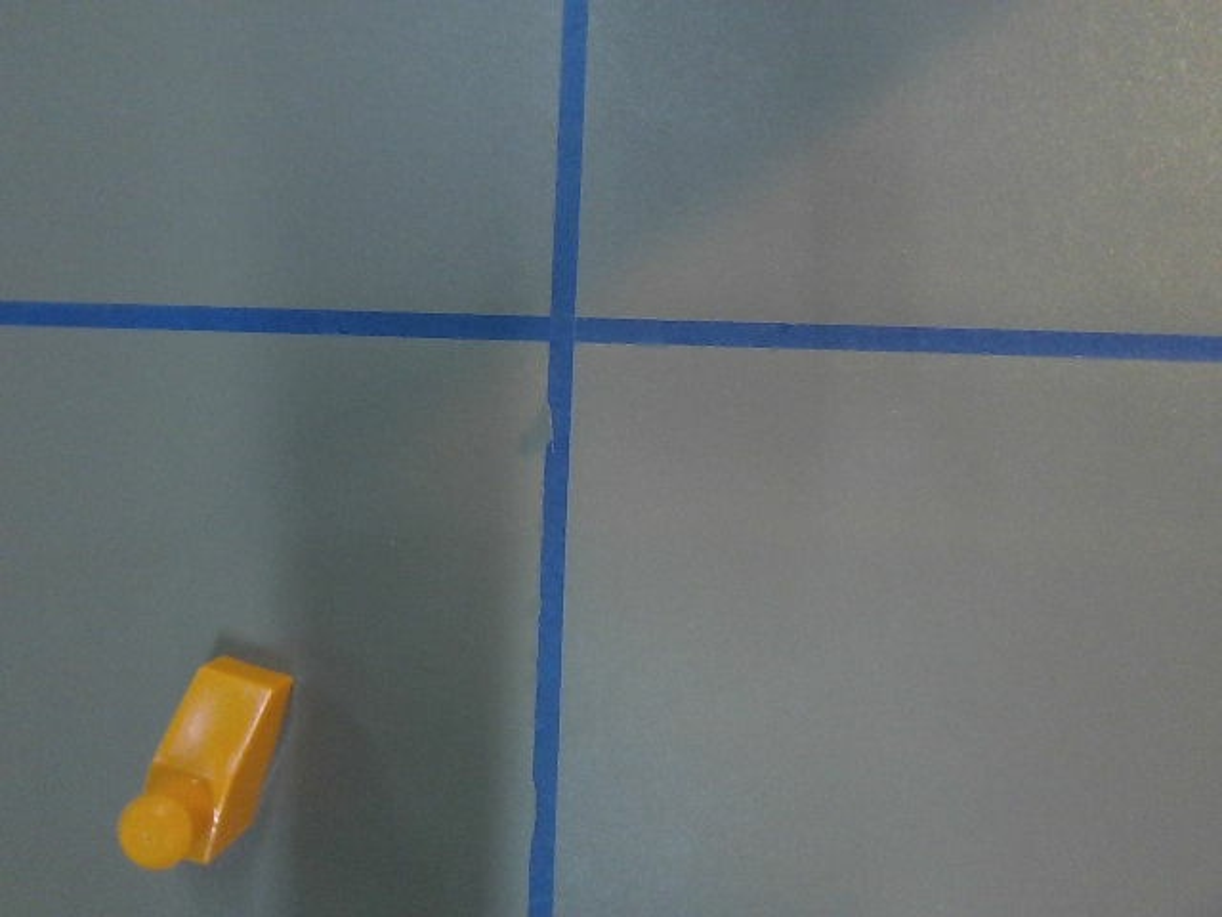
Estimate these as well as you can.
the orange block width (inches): 1.7
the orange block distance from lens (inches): 12.6
